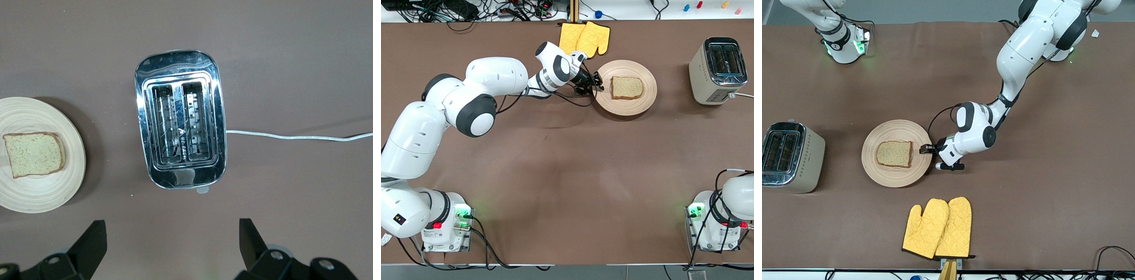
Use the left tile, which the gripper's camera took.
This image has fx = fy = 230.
The toaster at x=180, y=134 sits 407 millimetres from the camera.
The vector from the toaster at x=180, y=134 to the spot at x=283, y=160 has a length of 329 millimetres.
Along the camera's viewing axis, the spot at x=157, y=106 is 412 millimetres out.
Taking depth into account, the spot at x=261, y=119 and the spot at x=189, y=220 are 336 millimetres apart.
